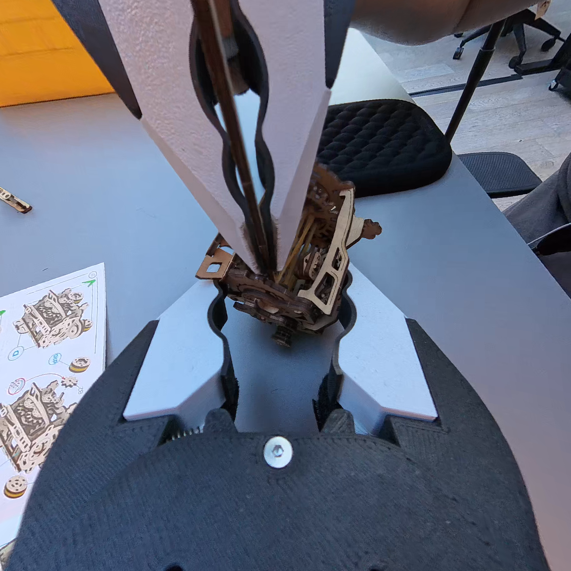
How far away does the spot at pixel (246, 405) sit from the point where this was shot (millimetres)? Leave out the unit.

147

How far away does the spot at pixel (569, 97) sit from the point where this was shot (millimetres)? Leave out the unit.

1490

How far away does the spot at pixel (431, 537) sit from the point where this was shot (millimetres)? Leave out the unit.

40

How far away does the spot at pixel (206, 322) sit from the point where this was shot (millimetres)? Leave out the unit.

89

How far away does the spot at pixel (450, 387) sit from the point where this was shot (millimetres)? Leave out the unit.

67

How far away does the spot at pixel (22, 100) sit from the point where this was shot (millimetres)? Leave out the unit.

334

